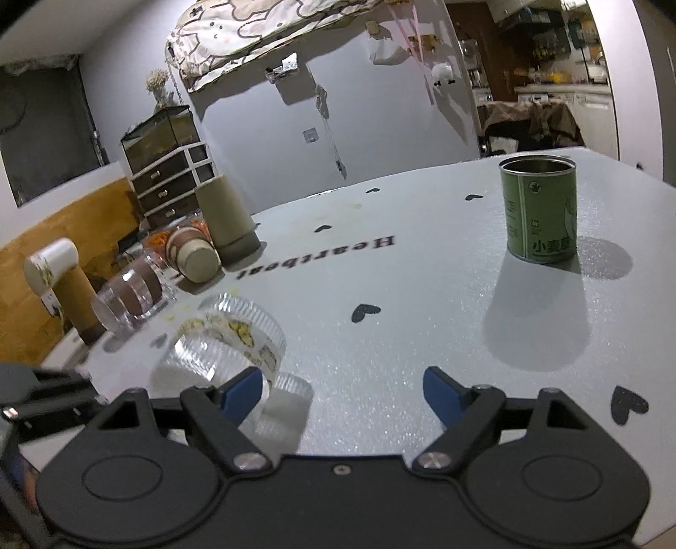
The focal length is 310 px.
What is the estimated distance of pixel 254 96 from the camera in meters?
1.049

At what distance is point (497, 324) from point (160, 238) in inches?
25.54

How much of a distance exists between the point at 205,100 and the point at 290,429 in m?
1.385

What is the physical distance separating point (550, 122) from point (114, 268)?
1.974 meters

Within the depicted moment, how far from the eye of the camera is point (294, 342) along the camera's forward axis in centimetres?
24.7

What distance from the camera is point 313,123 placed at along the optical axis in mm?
1103

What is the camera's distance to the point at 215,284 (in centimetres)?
40.8

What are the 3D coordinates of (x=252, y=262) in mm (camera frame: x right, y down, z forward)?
(-134, -45, 439)

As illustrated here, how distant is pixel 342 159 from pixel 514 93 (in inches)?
99.10

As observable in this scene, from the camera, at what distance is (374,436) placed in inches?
6.11

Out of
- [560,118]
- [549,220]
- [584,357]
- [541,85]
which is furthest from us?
[541,85]

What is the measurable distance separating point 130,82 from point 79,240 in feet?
2.628

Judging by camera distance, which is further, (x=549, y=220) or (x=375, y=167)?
(x=375, y=167)

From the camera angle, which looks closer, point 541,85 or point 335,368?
point 335,368

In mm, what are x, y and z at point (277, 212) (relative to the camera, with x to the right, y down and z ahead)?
(-144, -172, 643)

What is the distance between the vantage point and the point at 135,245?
1199 millimetres

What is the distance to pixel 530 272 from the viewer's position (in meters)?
0.227

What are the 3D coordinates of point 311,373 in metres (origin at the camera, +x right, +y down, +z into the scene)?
(-0.023, 0.055, 0.212)

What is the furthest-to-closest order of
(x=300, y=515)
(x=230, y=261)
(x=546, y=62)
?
(x=546, y=62) > (x=230, y=261) > (x=300, y=515)

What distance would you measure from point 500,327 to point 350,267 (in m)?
0.176

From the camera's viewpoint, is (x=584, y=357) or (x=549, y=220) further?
(x=549, y=220)

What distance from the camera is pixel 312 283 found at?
12.78 inches

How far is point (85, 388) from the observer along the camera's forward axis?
13.4 centimetres
